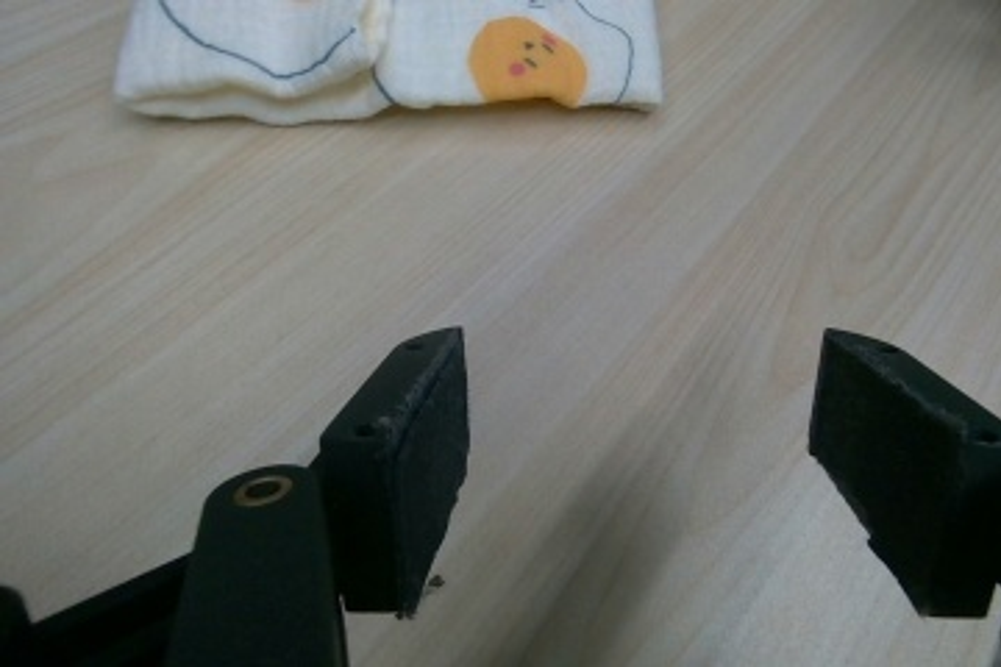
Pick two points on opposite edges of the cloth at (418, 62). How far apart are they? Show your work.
True size ≈ 15.0 cm
Edges: (120, 62), (657, 62)
Size in pixels = 657 − 120 = 537 px
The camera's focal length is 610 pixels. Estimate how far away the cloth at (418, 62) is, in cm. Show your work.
Depth = focal length × true size / size in pixels = 610 × 15.0 / 537 = 17.0 cm
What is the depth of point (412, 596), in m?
0.073
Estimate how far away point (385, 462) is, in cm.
6.8
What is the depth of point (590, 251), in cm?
16.7
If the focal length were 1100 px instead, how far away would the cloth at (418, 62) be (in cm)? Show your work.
Depth = focal length × true size / size in pixels = 1100 × 15.0 / 537 = 30.7 cm
